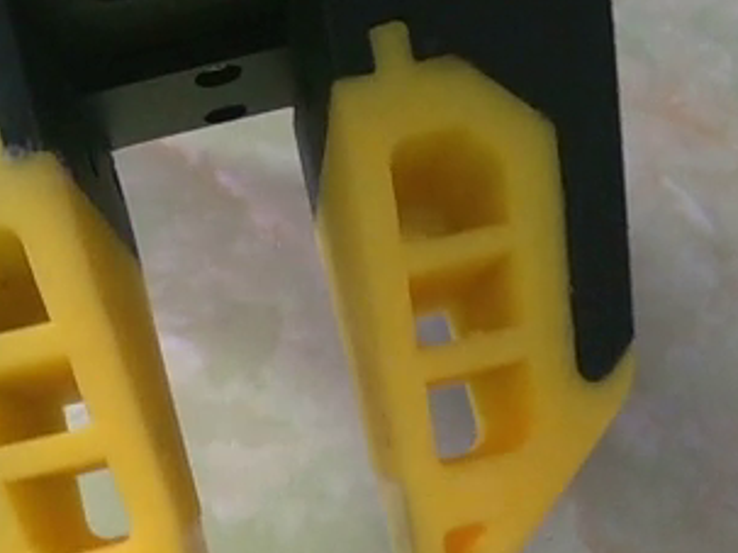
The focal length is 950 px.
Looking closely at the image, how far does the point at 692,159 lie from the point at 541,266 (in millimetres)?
310

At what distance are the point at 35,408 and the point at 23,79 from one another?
34 mm

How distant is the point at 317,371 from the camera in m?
0.311

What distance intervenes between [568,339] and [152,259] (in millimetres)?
258

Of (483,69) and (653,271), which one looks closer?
(483,69)

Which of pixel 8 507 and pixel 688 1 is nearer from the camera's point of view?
pixel 8 507

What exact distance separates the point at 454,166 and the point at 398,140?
1.0 cm

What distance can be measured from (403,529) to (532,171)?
4.0cm

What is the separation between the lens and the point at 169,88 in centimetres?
13.0

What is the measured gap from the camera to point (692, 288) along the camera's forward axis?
1.128 feet

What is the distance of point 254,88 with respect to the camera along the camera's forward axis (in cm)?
13.9

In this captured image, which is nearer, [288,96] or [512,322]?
[512,322]

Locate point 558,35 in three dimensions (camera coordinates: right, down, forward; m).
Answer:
(0.017, -0.022, 0.092)

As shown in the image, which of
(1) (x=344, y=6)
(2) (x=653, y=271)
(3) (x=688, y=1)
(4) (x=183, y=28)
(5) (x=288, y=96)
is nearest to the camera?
(1) (x=344, y=6)

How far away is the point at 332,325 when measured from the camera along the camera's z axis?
12.71 inches

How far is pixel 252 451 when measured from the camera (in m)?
0.290

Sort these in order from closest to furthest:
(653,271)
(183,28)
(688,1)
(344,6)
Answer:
(344,6), (183,28), (653,271), (688,1)

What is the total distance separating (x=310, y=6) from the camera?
9.8 centimetres

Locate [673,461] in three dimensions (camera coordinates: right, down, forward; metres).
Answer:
(0.094, 0.058, 0.299)

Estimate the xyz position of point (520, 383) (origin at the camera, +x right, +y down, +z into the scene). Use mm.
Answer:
(15, 11, 99)

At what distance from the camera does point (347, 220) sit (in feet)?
0.319

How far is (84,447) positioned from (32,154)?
2.8 centimetres

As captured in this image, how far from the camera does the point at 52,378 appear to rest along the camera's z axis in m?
0.094
